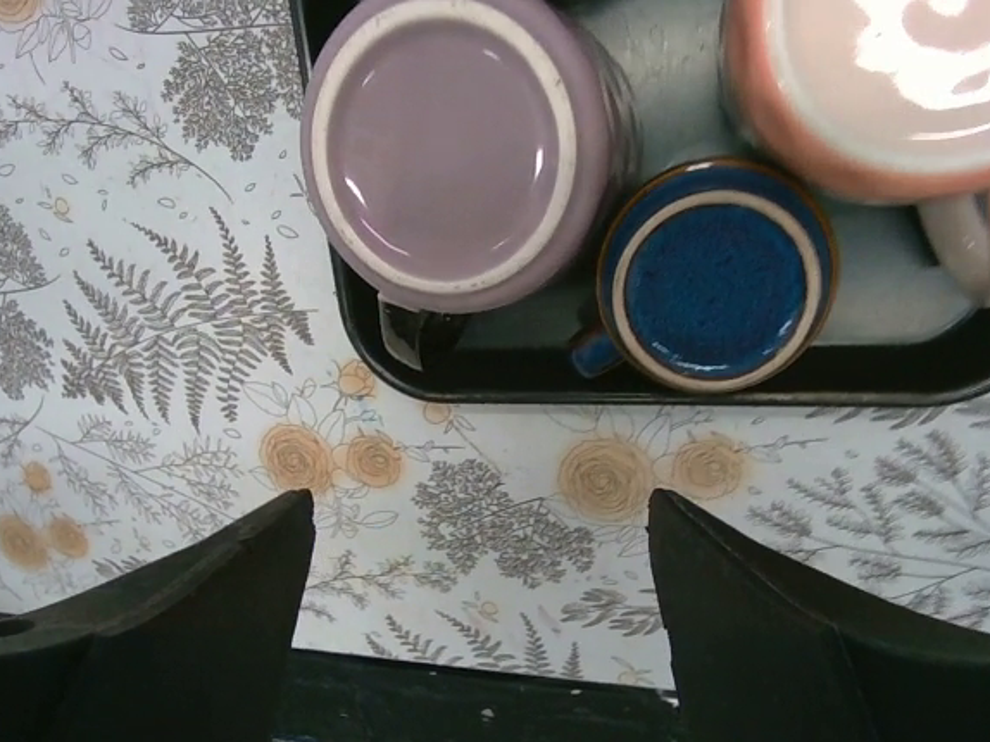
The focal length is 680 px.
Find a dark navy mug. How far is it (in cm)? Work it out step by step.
Pixel: (716, 275)
Opposite edges: (682, 389), (751, 163)
Apparent size = √((751 - 682)² + (389 - 163)²) = 236 px
Real size ≈ 5.8 cm
Depth = focal length · real size / apparent size = 680 · 5.8 / 236 = 16.7 cm
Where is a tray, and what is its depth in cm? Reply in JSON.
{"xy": [904, 340], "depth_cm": 23.1}
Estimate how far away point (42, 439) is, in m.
0.37
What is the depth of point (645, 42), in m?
0.22
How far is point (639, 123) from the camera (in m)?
0.23
